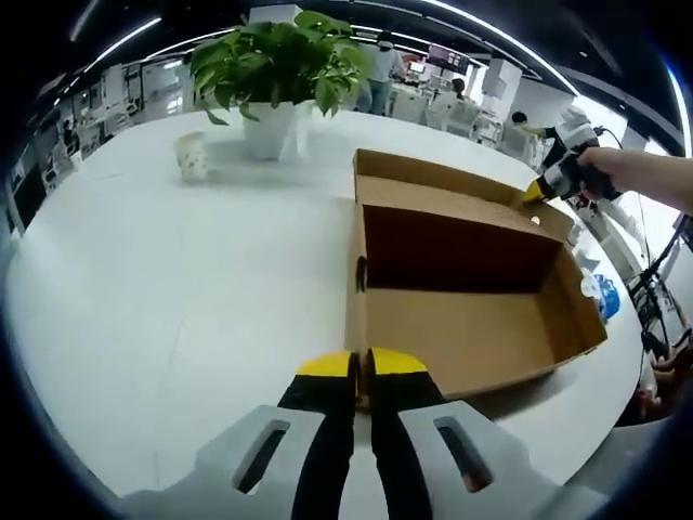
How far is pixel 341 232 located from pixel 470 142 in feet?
3.046

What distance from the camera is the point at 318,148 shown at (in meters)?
0.489

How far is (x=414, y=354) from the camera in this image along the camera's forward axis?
7.36 inches

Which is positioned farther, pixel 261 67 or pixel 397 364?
pixel 261 67

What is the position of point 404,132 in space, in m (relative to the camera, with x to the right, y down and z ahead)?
(0.169, -0.416, 0.719)

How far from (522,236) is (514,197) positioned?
0.548 feet

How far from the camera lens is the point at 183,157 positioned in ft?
0.970

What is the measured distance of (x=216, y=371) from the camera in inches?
6.05

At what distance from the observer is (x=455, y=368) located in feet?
0.586

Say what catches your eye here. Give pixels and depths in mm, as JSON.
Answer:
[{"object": "shoe box", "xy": [466, 325], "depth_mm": 215}]

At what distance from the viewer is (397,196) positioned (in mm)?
238

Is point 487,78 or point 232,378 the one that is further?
point 487,78

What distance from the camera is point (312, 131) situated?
58.0 cm

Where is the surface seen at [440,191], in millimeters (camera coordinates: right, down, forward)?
(122, -87, 311)

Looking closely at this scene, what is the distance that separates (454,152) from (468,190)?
45.0 cm

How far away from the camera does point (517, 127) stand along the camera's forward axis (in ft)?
6.413

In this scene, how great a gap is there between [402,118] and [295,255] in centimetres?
306.6

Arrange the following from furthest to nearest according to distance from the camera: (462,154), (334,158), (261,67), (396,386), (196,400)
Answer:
1. (462,154)
2. (334,158)
3. (261,67)
4. (196,400)
5. (396,386)
